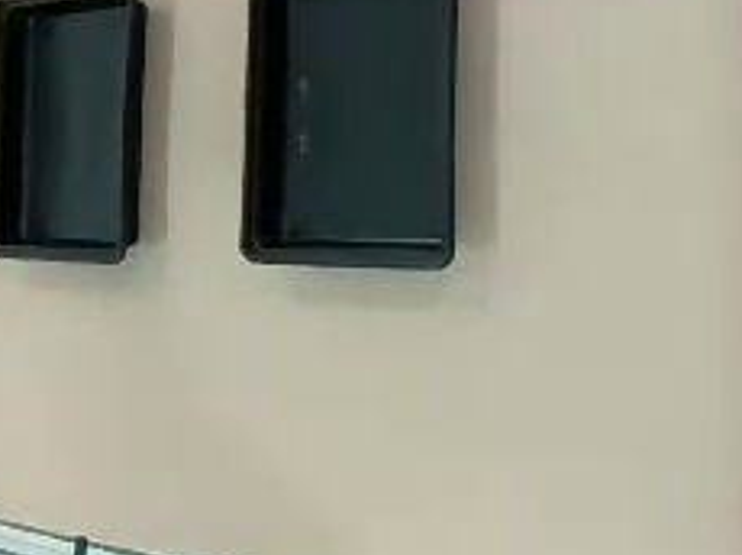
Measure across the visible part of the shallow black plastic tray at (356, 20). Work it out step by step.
Physical span ≈ 12.6 cm
Edge pixels: (245, 96), (451, 100)
Apparent span = √((451 − 245)² + (100 − 96)²) = 206 px
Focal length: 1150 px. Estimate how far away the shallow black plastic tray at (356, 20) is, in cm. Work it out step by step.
Depth = focal length × physical span / apparent span = 1150 × 12.6 / 206 = 70.3 cm
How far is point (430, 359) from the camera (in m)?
0.663
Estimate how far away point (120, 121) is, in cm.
74.6
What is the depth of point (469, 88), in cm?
64.3
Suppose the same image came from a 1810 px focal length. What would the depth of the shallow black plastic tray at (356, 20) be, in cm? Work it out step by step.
Depth = focal length × physical span / apparent span = 1810 × 12.6 / 206 = 110.7 cm
